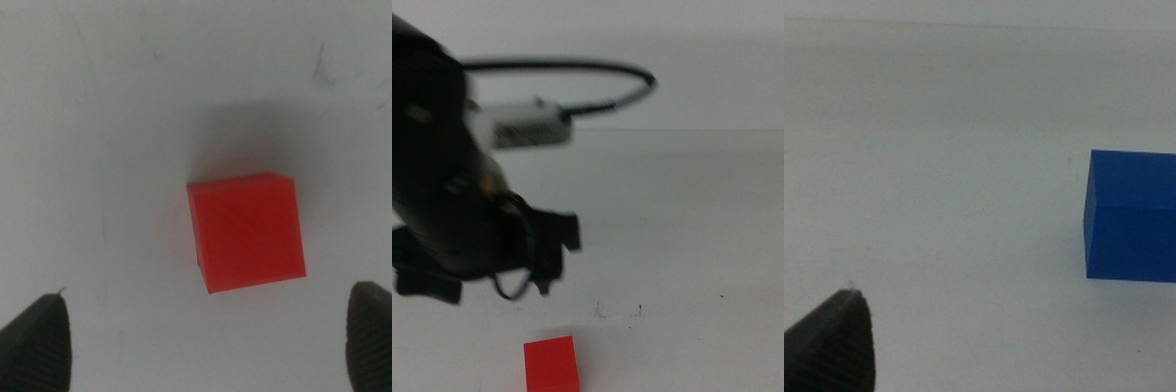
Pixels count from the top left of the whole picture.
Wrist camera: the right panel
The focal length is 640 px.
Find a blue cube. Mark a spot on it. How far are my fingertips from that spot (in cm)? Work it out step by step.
Where the fingertips would meet: at (1065, 343), depth ≈ 11.9 cm
Blue cube: at (1139, 213), depth ≈ 30.6 cm
Forward = object depth − fingertip depth = 30.6 − 11.9 = 18.7 cm
Right of the fingertips ≈ 4.7 cm
Down from the fingertips ≈ -1.2 cm
Straight-line distance = √(forward² + right² + down²) = √(18.7² + 4.7² + (-1.2)²) = 19.3 cm
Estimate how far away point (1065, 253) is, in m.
0.349
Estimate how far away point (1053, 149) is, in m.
0.436
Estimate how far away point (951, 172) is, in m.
0.407
